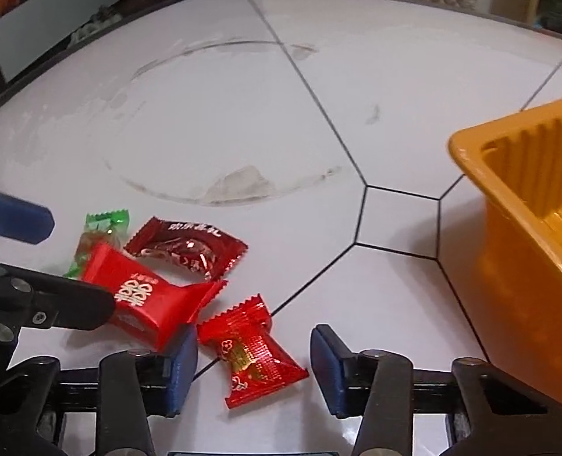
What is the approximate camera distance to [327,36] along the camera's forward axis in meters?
0.387

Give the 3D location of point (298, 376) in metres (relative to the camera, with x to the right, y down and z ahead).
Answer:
(0.007, 0.058, 0.163)

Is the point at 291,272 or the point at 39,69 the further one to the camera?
the point at 39,69

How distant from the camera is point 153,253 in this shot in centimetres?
20.7

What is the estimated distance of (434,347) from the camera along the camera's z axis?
0.604 feet

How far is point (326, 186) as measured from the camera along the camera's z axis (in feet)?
0.827

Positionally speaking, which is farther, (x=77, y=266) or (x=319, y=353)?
(x=77, y=266)

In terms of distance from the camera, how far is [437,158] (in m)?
0.267

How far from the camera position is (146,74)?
1.159ft

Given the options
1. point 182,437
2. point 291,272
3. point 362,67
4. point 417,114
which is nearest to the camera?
point 182,437

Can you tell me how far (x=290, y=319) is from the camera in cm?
19.7

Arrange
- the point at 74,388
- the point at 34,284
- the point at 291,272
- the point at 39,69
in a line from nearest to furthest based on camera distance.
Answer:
the point at 74,388, the point at 34,284, the point at 291,272, the point at 39,69

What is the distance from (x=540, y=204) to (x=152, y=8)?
1.542 feet

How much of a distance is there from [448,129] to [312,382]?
20.5 cm

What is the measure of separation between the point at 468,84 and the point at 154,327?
1.019 feet

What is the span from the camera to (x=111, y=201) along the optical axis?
249 millimetres

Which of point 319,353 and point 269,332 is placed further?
point 269,332

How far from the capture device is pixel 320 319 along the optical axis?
0.644 ft

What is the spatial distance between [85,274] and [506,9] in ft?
3.825

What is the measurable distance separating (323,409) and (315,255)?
0.261 feet

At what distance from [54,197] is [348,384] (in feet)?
0.770

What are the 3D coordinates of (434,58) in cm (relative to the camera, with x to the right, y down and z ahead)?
(14.2, -15.3, 35.9)

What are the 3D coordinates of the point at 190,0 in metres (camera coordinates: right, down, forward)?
(-0.108, -0.282, 0.476)
